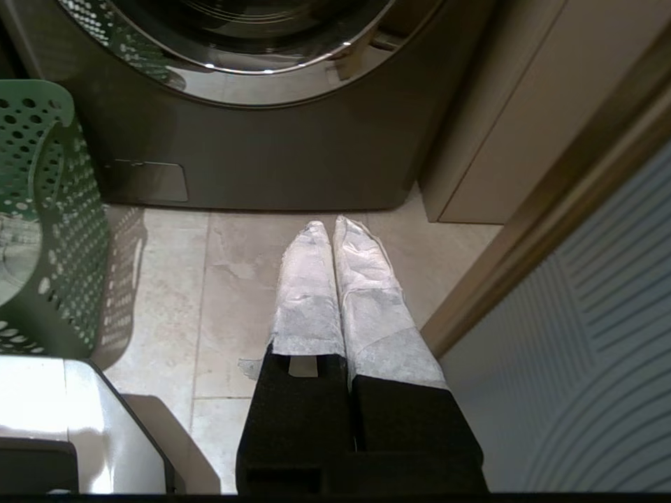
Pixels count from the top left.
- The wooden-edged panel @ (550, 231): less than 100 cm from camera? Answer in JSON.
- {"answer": true}
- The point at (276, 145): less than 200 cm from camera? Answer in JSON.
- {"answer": true}
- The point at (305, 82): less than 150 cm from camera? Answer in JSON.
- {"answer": true}
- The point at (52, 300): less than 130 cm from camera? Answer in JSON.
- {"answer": true}
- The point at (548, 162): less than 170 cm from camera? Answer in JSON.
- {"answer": true}
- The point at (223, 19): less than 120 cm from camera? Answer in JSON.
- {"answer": true}
